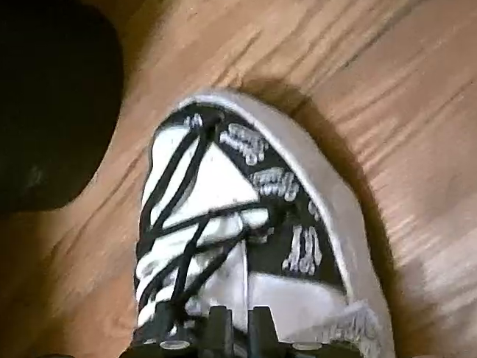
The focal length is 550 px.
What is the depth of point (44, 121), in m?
0.363
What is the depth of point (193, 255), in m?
0.234
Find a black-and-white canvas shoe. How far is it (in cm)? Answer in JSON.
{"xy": [249, 219], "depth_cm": 24.3}
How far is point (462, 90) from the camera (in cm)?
23.5
